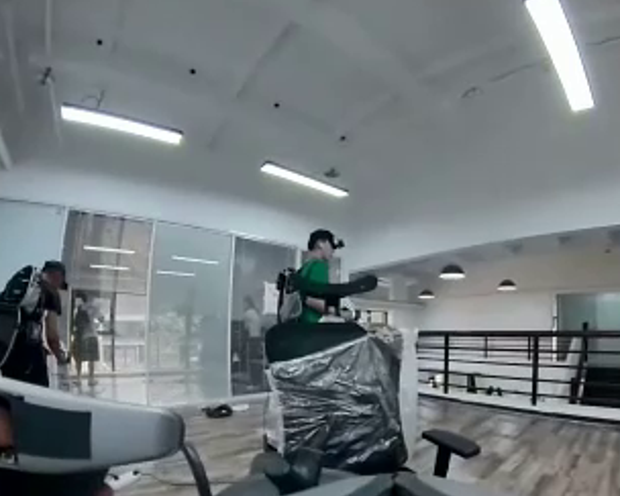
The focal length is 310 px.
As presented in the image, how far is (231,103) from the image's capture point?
13.027ft

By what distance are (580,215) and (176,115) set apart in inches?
198.55

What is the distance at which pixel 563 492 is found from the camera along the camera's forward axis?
0.96 metres

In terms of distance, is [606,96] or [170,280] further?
[170,280]

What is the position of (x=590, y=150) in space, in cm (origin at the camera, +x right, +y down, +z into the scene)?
(302.1, -132.4, 261.5)

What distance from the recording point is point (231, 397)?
4230 millimetres

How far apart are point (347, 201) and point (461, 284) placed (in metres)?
2.71

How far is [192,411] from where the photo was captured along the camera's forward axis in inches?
143.33

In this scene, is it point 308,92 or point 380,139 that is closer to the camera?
point 308,92

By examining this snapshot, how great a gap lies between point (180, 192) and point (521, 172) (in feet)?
15.08

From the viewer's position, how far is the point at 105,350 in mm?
3676

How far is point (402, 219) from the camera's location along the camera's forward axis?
4905 mm

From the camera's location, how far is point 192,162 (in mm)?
4742

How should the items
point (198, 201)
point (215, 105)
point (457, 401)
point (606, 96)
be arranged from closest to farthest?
point (606, 96) → point (457, 401) → point (215, 105) → point (198, 201)

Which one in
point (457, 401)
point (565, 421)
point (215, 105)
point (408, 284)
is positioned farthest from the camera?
point (408, 284)

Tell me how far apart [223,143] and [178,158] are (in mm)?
674

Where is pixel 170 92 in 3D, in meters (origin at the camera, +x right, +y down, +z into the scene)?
(-1.721, -1.893, 3.719)

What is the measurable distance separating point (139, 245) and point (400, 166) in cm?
394.0

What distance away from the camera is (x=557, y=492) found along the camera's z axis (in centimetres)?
97.9

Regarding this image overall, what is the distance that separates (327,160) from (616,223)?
13.381 ft

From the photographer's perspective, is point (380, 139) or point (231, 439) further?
point (380, 139)

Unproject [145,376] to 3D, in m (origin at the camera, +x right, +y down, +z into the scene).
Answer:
(-2.232, 1.555, 3.766)

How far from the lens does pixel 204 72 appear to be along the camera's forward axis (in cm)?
347.8
